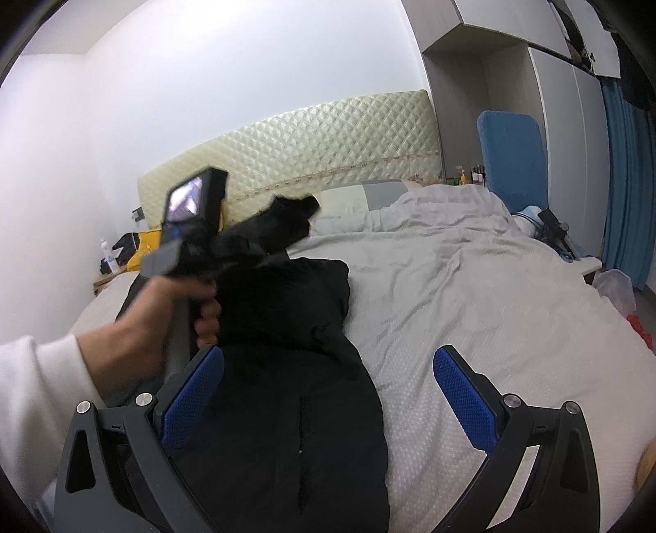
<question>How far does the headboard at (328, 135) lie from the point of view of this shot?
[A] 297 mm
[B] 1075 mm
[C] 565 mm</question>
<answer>B</answer>
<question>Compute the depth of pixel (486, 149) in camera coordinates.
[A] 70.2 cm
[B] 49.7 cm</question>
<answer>A</answer>
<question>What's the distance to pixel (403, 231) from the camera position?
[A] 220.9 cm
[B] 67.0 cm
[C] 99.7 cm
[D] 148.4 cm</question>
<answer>B</answer>
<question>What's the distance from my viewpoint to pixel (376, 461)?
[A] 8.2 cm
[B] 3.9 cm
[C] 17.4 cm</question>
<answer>C</answer>
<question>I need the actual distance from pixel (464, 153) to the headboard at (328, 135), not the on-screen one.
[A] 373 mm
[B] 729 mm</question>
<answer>B</answer>
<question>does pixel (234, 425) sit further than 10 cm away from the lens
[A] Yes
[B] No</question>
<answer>A</answer>
